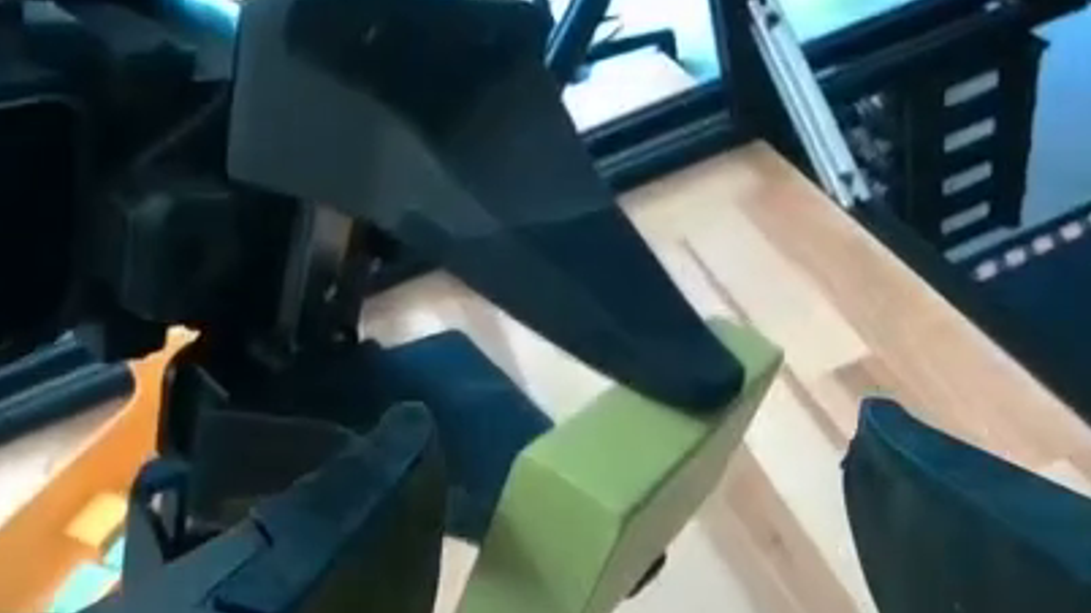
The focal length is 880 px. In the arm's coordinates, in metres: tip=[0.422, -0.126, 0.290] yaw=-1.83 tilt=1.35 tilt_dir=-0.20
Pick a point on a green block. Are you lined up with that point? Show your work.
Green block: at (611, 481)
Where the gripper would land, going straight down: (643, 449)
Error right in the picture ≈ -0.002 m
Error up in the picture ≈ -0.011 m
Picture right, in the arm's axes = (cos(yaw), sin(yaw)) = (cos(-1.83), sin(-1.83)) = (-0.256, -0.967)
Picture up, in the arm's axes = (-sin(yaw), cos(yaw)) = (0.967, -0.256)
Move = error right × picture right + error up × picture up = -0.002 × (-0.256, -0.967) + (-0.011) × (0.967, -0.256) = (-0.010, 0.005) m
New position = tip + move = (0.422, -0.126) + (-0.010, 0.005) = (0.412, -0.121) m
Distance to move = √((-0.010)² + 0.005²) = 0.011 m
Lined up (within 0.02 m)? 0.011 < 0.02, so yes
